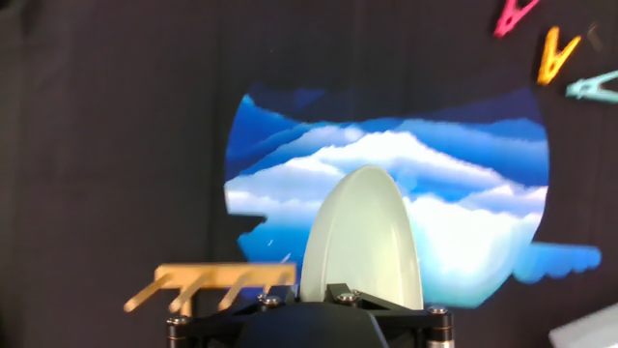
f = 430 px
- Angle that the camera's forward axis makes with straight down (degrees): 3
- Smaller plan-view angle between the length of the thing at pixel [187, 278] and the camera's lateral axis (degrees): 0
